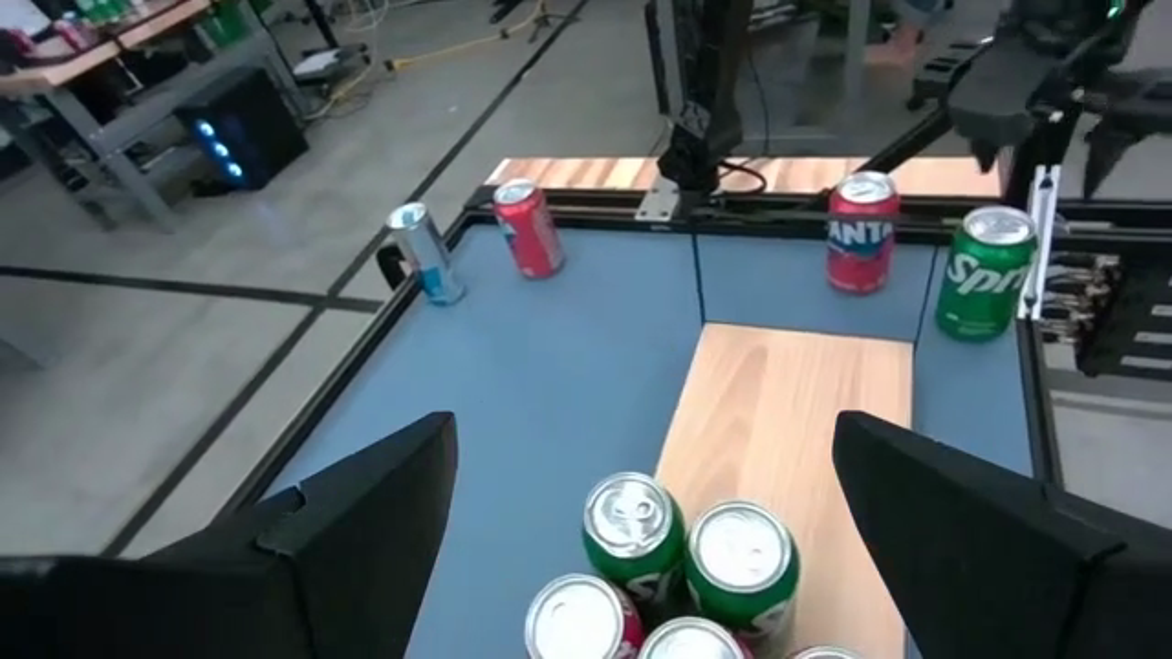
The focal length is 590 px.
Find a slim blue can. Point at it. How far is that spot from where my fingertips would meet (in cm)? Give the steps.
Where the fingertips would meet: pixel (646, 439), depth ≈ 11.0 cm
Slim blue can: pixel (416, 238), depth ≈ 73.9 cm
Ahead = object depth − fingertip depth = 73.9 − 11.0 = 62.9 cm
Right of the fingertips ≈ -22.8 cm
Down from the fingertips ≈ -14.0 cm
Straight-line distance = √(ahead² + right² + down²) = √(62.9² + (-22.8)² + (-14.0)²) = 68.4 cm
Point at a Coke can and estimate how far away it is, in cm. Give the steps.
Location: (861, 246)
Opposite edges: (860, 294), (866, 173)
Size in pixels = √((866 − 860)² + (294 − 173)²) = 121 px
Actual size ≈ 13.1 cm
Distance from the camera = focal length × actual size / size in pixels = 590 × 13.1 / 121 = 63.9 cm
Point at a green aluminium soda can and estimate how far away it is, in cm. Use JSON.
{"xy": [632, 520], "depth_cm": 34.2}
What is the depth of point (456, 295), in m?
0.812
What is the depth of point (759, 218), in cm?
76.3
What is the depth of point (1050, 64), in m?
0.363
